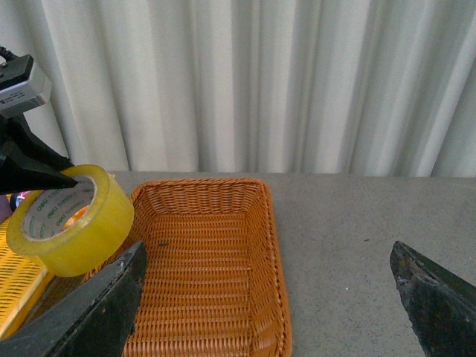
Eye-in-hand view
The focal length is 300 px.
- Should the gripper go up or down in the onboard camera view so it's aimed squarely at the tape near x=70, y=252?
- Down
- can u tell if the tape near x=70, y=252 is left or right of gripper
- Left
- From the fingertips, how far forward (along the gripper axis) is the tape near x=70, y=252 in millimetres? A rough figure will do. Don't use digits.
- One hundred twenty-two millimetres
